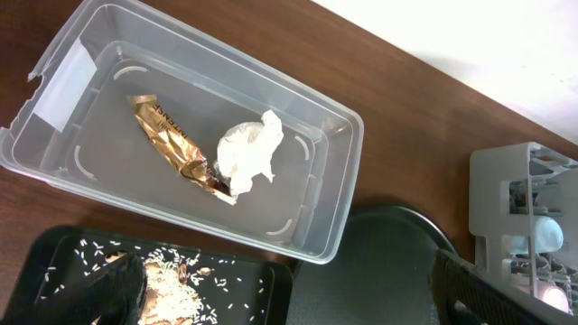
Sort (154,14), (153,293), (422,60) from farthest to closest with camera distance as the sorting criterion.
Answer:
1. (422,60)
2. (153,293)
3. (154,14)

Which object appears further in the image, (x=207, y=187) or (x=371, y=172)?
(x=371, y=172)

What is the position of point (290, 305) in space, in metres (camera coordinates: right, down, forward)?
(0.001, 0.192, 0.393)

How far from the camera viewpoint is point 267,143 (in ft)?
1.207

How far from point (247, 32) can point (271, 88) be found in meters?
0.139

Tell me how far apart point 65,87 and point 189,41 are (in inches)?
5.05

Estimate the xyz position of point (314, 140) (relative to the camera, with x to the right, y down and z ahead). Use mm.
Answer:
(38, -35, 448)

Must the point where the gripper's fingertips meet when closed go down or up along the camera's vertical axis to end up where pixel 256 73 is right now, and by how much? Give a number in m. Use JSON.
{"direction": "up", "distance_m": 0.137}

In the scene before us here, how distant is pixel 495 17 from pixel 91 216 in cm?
63.4

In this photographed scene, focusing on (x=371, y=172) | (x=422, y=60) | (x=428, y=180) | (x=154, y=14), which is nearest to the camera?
(x=154, y=14)

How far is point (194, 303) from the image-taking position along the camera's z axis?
0.345 metres

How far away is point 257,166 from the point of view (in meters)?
0.362

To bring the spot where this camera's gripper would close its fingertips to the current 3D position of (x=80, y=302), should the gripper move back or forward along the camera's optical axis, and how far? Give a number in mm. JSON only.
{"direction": "back", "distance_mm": 28}

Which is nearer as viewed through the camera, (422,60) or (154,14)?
(154,14)

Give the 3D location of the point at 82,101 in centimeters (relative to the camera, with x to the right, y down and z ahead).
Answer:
(-23.3, -6.9, 32.7)

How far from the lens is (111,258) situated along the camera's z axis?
31.9 cm

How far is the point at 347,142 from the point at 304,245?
0.485ft

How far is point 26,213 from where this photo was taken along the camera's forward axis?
301 millimetres

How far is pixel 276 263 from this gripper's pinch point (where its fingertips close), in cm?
31.4

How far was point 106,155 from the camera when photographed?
0.335m

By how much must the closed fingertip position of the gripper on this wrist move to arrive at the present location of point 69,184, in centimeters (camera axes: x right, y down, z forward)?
(-19.3, -1.5, 16.1)

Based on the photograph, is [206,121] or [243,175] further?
[206,121]

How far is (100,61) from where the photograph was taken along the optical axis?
34.3cm

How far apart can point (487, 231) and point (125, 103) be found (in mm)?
611

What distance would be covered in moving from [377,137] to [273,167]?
206mm

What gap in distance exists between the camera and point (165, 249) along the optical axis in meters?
0.342

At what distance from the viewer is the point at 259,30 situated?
1.483ft
